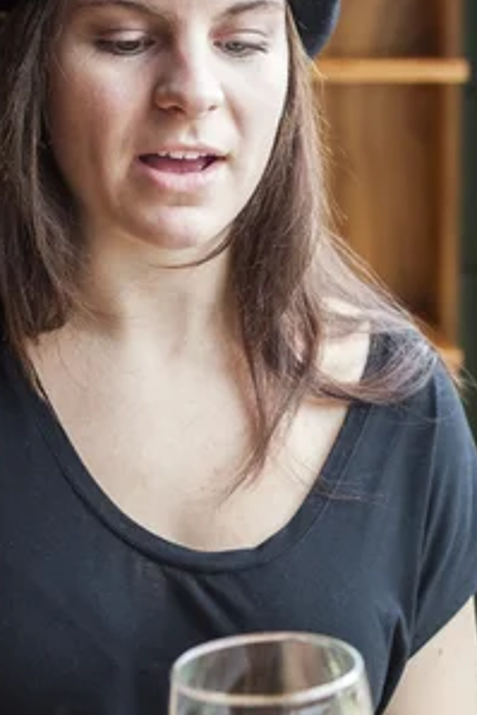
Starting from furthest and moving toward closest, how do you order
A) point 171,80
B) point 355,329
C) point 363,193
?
point 363,193 → point 355,329 → point 171,80

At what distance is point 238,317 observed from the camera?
1689mm

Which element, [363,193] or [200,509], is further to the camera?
[363,193]

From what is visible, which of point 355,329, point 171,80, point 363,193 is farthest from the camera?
point 363,193

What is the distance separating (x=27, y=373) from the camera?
1.63 meters

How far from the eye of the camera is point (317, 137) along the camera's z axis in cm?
171

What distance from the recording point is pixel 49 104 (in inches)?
62.2

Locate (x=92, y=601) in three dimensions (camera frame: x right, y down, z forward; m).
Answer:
(-0.11, 0.18, 1.55)

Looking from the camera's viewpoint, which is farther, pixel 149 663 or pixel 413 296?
pixel 413 296

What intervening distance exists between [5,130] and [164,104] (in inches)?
8.3

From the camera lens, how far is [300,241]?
5.50 feet

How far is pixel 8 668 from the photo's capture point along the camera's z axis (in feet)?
5.08

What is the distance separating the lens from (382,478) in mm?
1639

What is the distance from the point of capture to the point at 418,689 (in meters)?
1.63

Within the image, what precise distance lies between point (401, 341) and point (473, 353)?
128 cm

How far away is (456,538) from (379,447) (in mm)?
96

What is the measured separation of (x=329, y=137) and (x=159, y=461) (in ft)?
4.69

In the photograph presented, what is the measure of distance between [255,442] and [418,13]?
146 cm

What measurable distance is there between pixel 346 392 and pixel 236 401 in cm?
9

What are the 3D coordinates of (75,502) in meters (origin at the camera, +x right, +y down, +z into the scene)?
(-0.12, 0.11, 1.58)

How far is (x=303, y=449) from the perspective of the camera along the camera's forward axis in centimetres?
165

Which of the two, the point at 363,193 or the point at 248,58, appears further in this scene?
the point at 363,193

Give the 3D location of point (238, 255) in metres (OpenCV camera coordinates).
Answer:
(0.00, -0.08, 1.68)
